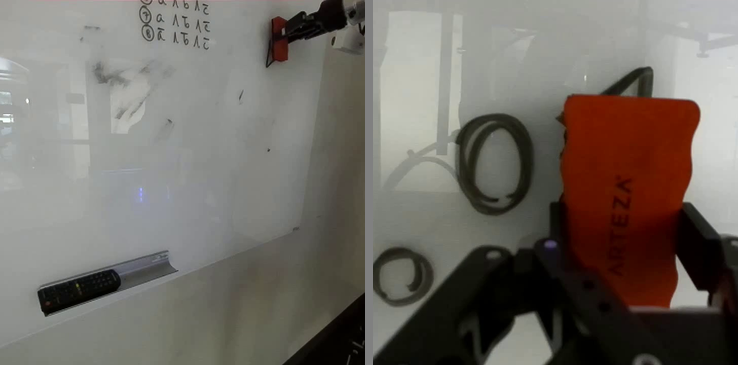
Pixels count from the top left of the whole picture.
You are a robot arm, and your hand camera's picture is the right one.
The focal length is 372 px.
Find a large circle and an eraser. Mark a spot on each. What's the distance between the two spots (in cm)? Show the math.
Large circle: at (526, 157), depth ≈ 19.2 cm
Eraser: at (635, 168), depth ≈ 15.2 cm
Difference across the image ≈ 4.7 cm
Depth difference = 19.2 - 15.2 = 4.0 cm
Straight-line distance = √(difference across the image² + depth difference²) = √(4.7² + 4.0²) = 6.2 cm
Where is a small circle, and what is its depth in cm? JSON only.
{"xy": [375, 277], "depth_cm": 20.0}
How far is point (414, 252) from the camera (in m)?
0.20
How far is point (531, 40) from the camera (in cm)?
18.5
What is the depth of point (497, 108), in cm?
18.9
